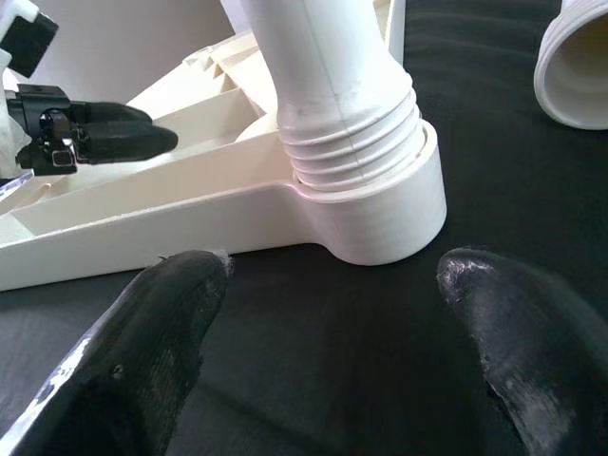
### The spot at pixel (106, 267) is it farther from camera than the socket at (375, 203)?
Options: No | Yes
Yes

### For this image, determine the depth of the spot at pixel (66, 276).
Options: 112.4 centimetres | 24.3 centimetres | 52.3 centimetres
24.3 centimetres

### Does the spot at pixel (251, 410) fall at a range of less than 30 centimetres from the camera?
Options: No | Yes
Yes

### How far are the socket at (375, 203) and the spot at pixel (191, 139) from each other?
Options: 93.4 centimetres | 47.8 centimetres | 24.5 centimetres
24.5 centimetres

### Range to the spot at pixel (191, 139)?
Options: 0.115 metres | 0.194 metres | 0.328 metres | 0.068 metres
0.328 metres

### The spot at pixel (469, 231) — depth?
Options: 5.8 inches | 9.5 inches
5.8 inches

